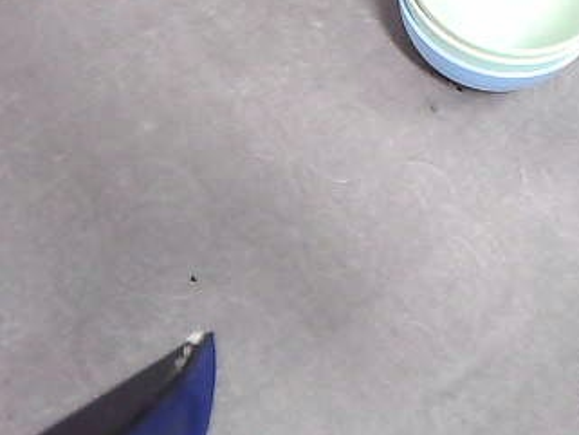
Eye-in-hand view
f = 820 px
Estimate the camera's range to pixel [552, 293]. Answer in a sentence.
Pixel [552, 293] has a depth from the camera of 0.496 meters.
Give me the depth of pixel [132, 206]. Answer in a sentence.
In this image, the depth of pixel [132, 206] is roughly 0.520 meters.
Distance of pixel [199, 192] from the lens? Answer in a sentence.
Relative to the camera, pixel [199, 192] sits at a depth of 0.524 meters.
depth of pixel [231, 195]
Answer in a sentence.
Pixel [231, 195] has a depth from the camera of 0.522 meters.
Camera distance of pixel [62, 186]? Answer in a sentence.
The camera sees pixel [62, 186] at a depth of 0.525 meters.
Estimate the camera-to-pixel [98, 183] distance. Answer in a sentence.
The camera sees pixel [98, 183] at a depth of 0.526 meters.
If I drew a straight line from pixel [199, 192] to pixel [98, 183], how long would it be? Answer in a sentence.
The distance separating pixel [199, 192] and pixel [98, 183] is roughly 0.061 meters.
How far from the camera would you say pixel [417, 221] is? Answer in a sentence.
From the lens, pixel [417, 221] is about 0.515 meters away.
